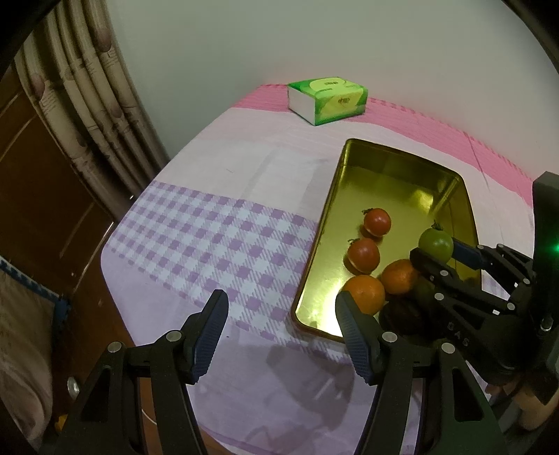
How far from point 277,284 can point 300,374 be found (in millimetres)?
90

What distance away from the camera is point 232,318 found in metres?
0.194

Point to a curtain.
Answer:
[91,105]

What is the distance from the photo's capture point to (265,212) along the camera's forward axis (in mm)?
254

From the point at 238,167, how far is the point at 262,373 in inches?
10.46

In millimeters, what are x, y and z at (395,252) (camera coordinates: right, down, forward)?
(127, 16, 213)

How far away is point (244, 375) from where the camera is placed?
166 millimetres

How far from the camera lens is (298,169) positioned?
0.288m

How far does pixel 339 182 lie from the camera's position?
0.268 metres

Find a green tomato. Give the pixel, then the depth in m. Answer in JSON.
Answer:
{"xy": [436, 244], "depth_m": 0.157}

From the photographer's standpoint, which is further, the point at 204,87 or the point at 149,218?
the point at 204,87

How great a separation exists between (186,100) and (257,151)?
58.2 cm

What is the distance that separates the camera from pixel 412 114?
1.216 ft

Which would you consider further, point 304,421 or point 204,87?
point 204,87

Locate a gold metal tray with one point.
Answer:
(325, 224)

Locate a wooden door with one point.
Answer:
(42, 196)

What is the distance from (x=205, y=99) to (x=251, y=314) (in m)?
0.721

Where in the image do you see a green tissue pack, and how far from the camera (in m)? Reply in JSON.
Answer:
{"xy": [327, 99], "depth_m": 0.309}

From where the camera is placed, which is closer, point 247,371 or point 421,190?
point 247,371

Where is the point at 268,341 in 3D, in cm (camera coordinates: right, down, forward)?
(-1.0, 9.5, 18.1)

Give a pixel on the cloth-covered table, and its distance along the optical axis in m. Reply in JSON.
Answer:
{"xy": [210, 217], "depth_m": 0.259}

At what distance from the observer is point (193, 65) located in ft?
1.599

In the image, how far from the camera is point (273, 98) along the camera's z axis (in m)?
0.429
